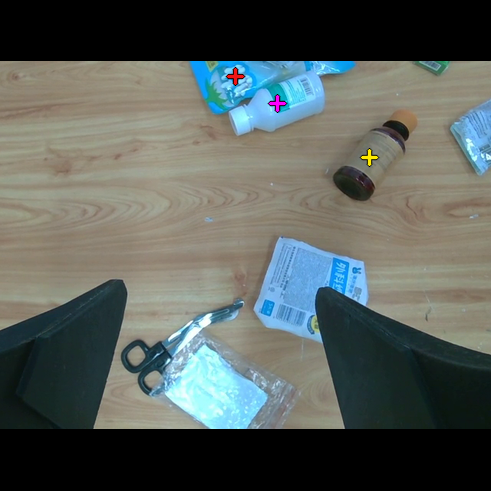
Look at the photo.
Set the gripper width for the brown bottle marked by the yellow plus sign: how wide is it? 39 mm
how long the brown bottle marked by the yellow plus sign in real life 106 mm
